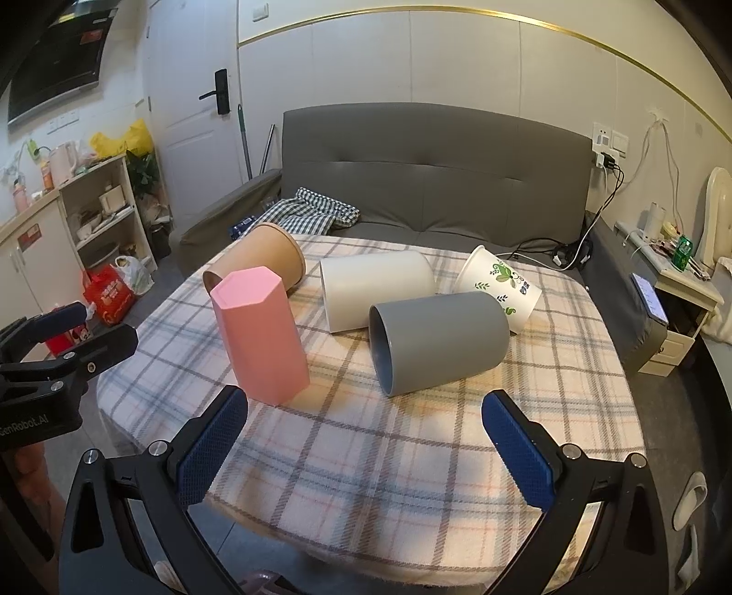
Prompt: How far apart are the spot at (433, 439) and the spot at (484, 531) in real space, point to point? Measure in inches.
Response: About 3.2 inches.

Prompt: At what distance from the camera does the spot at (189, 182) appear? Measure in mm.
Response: About 1378 millimeters.

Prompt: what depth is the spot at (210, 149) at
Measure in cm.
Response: About 119.3 centimeters.

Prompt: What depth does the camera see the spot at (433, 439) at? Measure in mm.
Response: About 188 millimeters.

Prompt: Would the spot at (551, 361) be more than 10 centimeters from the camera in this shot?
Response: Yep.

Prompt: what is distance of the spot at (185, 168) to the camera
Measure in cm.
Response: About 132.2 centimeters.

